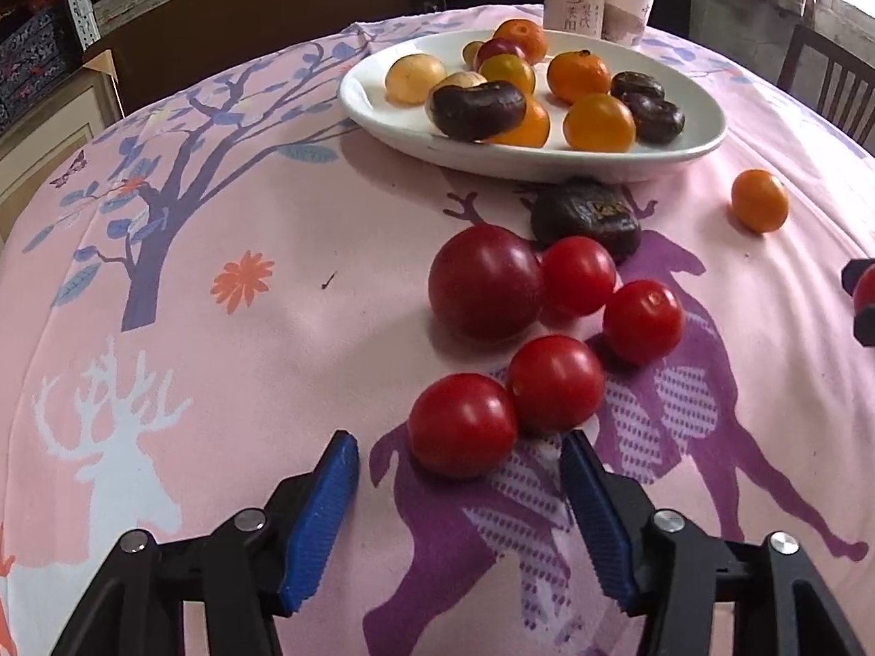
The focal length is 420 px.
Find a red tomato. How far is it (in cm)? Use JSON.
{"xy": [462, 423], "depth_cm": 10.6}
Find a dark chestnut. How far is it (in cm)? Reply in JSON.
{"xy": [484, 111], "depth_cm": 15.0}
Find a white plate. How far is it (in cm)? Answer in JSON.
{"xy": [409, 132], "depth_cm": 17.2}
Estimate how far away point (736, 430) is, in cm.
12.3
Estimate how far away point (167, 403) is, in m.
0.134
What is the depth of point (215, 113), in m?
0.301
